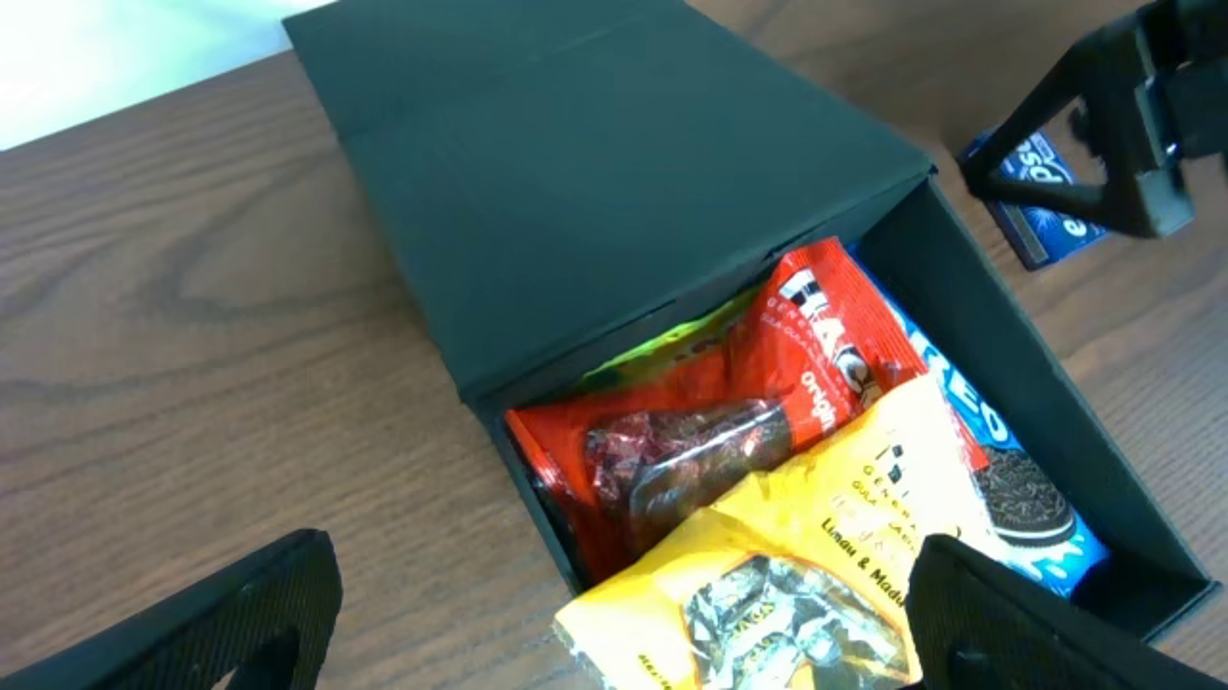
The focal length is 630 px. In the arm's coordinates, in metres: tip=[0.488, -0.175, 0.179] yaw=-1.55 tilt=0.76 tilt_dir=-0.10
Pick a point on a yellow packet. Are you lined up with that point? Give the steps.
Yellow packet: at (756, 604)
Going straight down, the gripper lands at: (574, 547)
Gap right in the picture: about 0.056 m
Gap up in the picture: about -0.016 m
Picture right, in the arm's axes = (cos(yaw), sin(yaw)) = (cos(-1.55), sin(-1.55)) = (0.021, -1.000)
Picture up, in the arm's axes = (-sin(yaw), cos(yaw)) = (1.000, 0.021)
Move = gap right * picture right + gap up * picture up = 0.056 * (0.021, -1.000) + (-0.016) * (1.000, 0.021) = (-0.015, -0.056) m
Target = tip + move = (0.488, -0.175) + (-0.015, -0.056) = (0.473, -0.231) m
Length of the move = sqrt((-0.015)^2 + (-0.056)^2) = 0.058 m
Lined up (within 0.02 m)? 0.058 >= 0.02, so no
